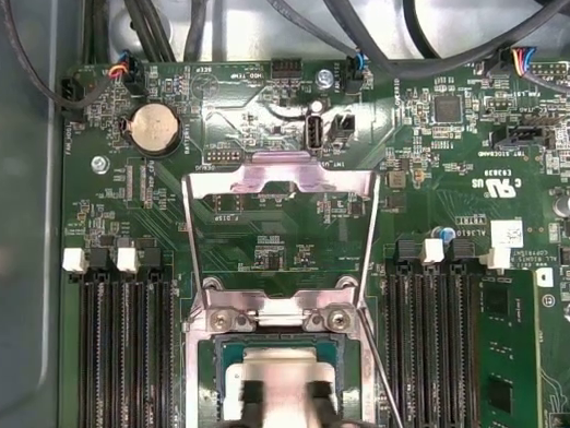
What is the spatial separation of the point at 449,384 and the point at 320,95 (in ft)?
0.42

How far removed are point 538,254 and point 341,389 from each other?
0.322ft

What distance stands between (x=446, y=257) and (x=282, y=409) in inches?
3.35

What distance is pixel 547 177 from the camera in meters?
0.19

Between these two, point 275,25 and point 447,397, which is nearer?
point 447,397

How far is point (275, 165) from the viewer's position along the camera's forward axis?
0.425 ft

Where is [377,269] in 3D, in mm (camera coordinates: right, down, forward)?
(37, 23, 178)

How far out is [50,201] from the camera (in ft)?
0.56

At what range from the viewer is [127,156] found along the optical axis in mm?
180

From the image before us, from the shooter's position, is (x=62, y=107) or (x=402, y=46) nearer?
(x=62, y=107)

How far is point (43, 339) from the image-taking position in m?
0.16

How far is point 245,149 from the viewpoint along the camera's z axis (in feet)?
0.60

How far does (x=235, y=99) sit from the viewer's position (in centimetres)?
18.4

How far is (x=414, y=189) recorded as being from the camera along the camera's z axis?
18.3cm

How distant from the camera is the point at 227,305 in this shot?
0.17 meters

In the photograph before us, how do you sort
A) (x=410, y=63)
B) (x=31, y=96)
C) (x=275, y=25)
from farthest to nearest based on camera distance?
(x=275, y=25) > (x=410, y=63) > (x=31, y=96)

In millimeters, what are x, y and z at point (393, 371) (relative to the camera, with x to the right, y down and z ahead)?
(43, 63, 172)

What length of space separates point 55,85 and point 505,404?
0.696 feet

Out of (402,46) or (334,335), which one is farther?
(402,46)

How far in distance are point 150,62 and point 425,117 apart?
0.12 meters

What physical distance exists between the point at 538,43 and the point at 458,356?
14.5 centimetres

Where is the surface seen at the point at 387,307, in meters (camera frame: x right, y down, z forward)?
(0.041, 0.038, 0.176)

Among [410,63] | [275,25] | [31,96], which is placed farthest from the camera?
[275,25]
